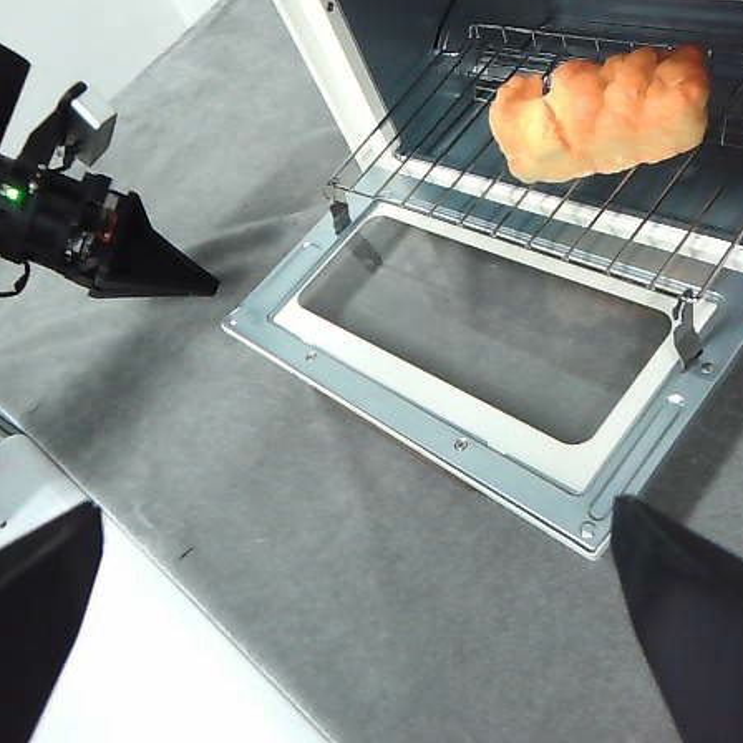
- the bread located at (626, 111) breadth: 5.7 centimetres
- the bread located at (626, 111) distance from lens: 36.3 centimetres
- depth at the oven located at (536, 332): 45.2 centimetres
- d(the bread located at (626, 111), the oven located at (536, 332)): 14.0 centimetres
